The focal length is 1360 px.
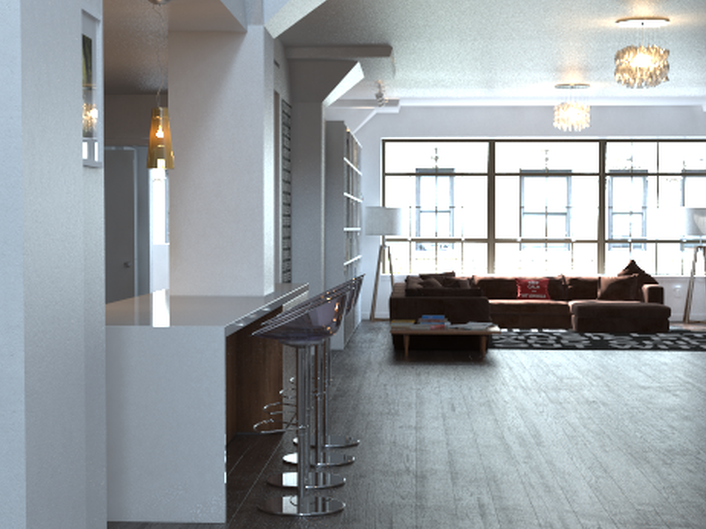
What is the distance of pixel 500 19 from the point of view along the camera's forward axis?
11.1 metres

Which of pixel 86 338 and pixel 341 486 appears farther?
pixel 341 486

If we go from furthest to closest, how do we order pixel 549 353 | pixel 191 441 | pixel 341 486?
pixel 549 353, pixel 341 486, pixel 191 441

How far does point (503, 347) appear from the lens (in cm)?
1453

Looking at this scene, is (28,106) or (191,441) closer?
(28,106)

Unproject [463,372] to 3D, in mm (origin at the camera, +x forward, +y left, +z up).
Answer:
(12109, -991, -966)

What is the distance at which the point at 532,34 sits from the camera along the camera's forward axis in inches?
473

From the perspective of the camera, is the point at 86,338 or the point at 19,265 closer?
the point at 19,265

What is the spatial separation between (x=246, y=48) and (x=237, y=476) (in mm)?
2842

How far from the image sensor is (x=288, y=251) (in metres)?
13.2

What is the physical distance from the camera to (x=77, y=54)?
150 inches

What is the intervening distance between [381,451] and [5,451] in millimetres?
4636

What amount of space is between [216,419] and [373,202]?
1338 centimetres

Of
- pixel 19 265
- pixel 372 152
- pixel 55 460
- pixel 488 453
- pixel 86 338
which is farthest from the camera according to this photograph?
pixel 372 152

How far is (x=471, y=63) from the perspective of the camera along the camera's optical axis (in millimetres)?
14115

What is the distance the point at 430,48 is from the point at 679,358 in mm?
3934

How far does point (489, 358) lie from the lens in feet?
44.0

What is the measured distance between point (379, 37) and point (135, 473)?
7065mm

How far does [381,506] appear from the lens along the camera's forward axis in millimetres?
6239

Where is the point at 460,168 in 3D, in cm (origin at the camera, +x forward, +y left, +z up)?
(1944, -154, 136)

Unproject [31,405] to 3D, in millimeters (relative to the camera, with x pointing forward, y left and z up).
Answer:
(3353, 799, -352)

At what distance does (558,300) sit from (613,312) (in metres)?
1.44

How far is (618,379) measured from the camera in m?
11.5
